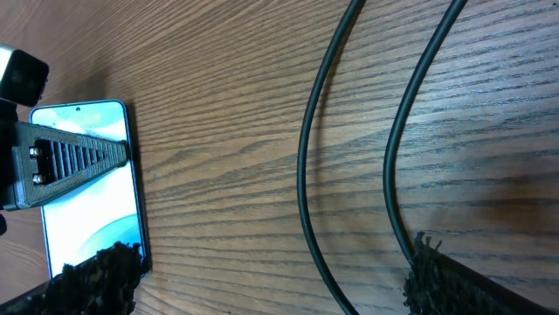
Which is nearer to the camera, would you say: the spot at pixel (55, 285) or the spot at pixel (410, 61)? the spot at pixel (55, 285)
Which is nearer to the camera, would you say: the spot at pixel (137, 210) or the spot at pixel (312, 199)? the spot at pixel (312, 199)
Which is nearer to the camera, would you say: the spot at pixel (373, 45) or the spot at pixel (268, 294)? the spot at pixel (373, 45)
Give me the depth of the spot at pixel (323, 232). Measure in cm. 15.7 centimetres
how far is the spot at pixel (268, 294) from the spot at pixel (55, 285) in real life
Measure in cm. 13.8 centimetres
